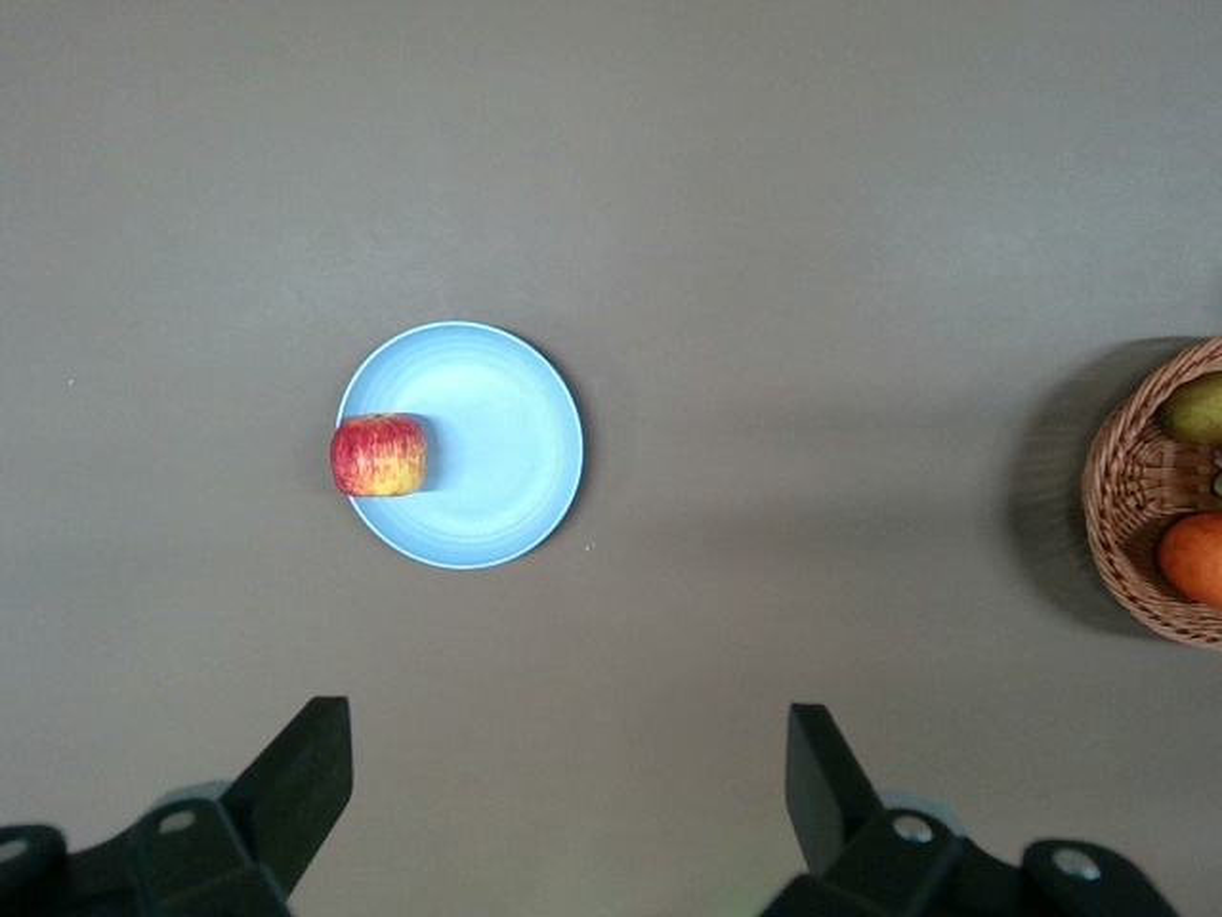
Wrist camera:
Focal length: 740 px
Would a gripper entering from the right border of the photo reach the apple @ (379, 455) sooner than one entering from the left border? no
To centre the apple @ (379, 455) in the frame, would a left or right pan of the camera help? left
